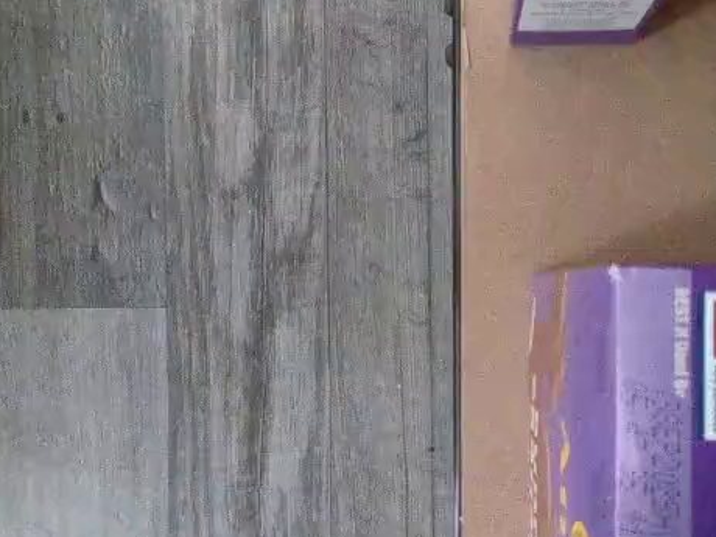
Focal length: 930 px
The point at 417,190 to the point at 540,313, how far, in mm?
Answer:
150 millimeters
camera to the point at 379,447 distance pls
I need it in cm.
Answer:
43.0 centimeters
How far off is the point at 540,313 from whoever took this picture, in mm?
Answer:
292 millimeters
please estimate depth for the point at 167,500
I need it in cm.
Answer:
44.0 centimeters
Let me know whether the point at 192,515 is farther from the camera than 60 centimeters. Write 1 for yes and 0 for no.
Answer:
0
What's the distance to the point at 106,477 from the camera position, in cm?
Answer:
44.3 centimeters
